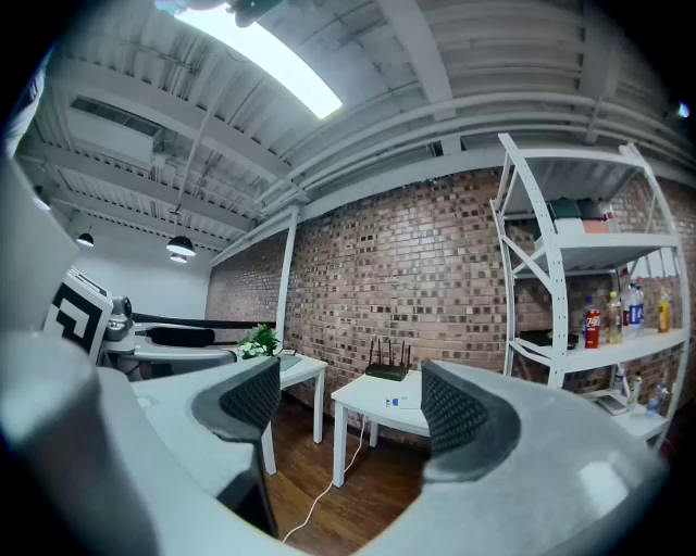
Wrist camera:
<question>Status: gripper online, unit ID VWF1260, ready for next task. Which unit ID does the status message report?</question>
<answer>The unit ID reported is VWF1260.</answer>
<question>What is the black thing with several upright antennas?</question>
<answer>It looks like a Wi-Fi router.</answer>
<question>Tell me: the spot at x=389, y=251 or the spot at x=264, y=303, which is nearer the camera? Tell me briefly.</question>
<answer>The spot at x=389, y=251 is in front.</answer>
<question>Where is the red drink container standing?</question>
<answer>On a white shelf at the right</answer>
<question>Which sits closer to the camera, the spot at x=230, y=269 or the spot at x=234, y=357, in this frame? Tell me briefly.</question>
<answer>The spot at x=234, y=357.</answer>
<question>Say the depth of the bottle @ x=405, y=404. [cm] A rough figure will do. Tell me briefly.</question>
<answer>The camera is 61 cm from the bottle @ x=405, y=404.</answer>
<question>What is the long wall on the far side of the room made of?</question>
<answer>Exposed brick</answer>
